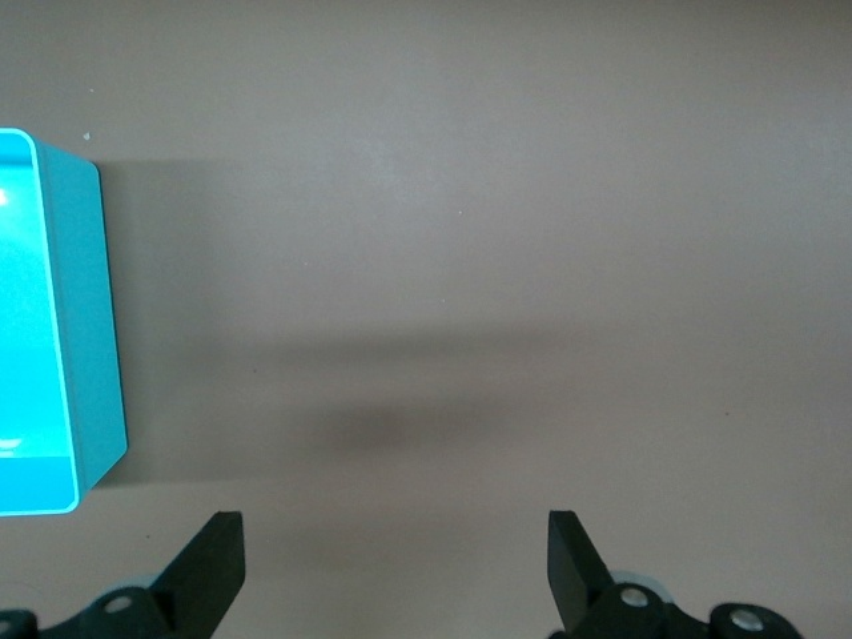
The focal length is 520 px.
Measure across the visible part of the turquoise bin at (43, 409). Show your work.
Actual size ~ 31.5 cm
Edges: (63, 152), (63, 511)
Size in the image = 511 - 152 = 359 px
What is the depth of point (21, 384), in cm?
53.0
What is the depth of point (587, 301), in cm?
54.9
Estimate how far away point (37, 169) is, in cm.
40.6
